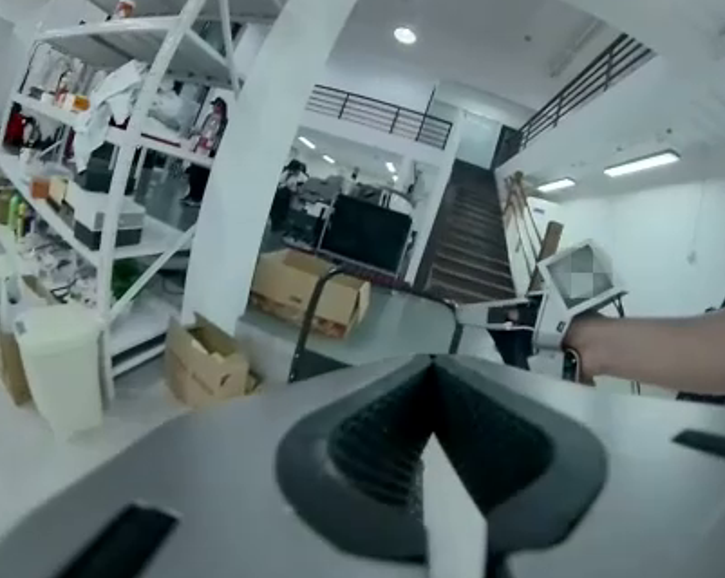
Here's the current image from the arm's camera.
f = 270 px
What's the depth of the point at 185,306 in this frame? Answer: Approx. 4.3 ft
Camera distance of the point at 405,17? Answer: Approx. 13.6 ft
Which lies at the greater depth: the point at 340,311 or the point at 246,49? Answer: The point at 246,49
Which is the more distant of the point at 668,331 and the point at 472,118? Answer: The point at 472,118
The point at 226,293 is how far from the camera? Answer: Approx. 4.5 ft
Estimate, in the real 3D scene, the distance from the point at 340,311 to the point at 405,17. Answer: Approx. 21.9 ft
